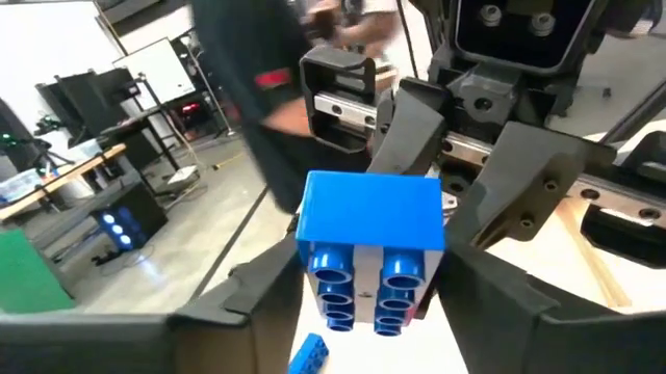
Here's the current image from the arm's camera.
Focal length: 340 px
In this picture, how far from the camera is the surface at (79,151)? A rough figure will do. about 10 ft
